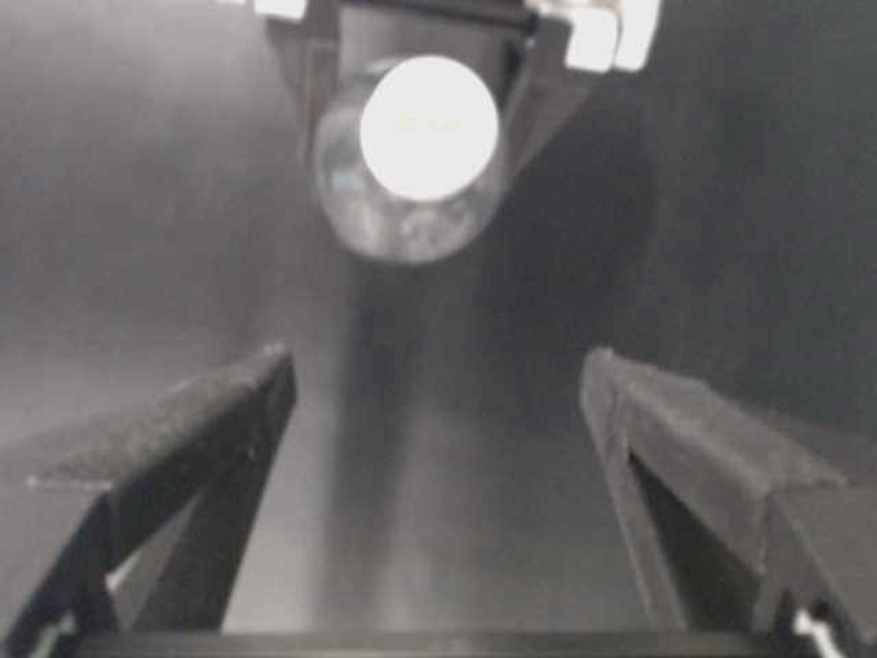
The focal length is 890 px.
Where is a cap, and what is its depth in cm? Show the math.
Pixel: (428, 126)
Endpoints: (380, 81), (476, 177)
Size in the image = sqrt((476 - 380)^2 + (177 - 81)^2) = 136 px
Actual size: about 3.4 cm
Distance from the camera = focal length * actual size / size in the image = 890 * 3.4 / 136 = 22.2 cm
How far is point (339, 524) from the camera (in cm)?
37.4
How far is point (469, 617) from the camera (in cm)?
37.5
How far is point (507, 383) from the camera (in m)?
0.377
